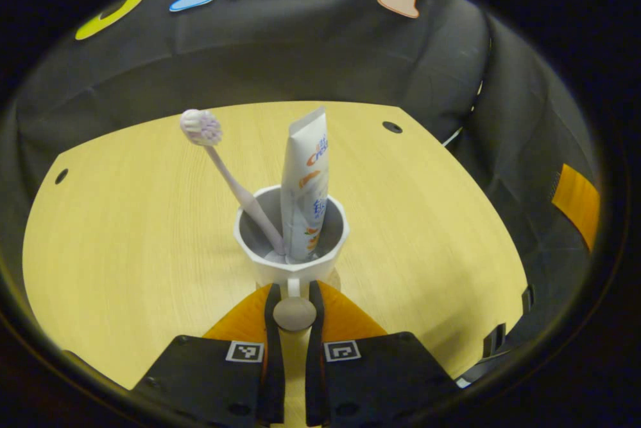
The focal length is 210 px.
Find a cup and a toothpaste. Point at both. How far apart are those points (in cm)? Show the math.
Cup: at (284, 274), depth: about 11.8 cm
Toothpaste: at (304, 186), depth: about 10.2 cm
Offset across the image: about 6.0 cm
Depth offset = 11.8 - 10.2 = 1.6 cm
Straight-line distance = sqrt(offset across the image^2 + depth offset^2) = sqrt(6.0^2 + 1.6^2) = 6.2 cm
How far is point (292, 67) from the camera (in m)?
0.408
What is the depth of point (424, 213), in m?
0.308
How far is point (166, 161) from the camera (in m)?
0.332
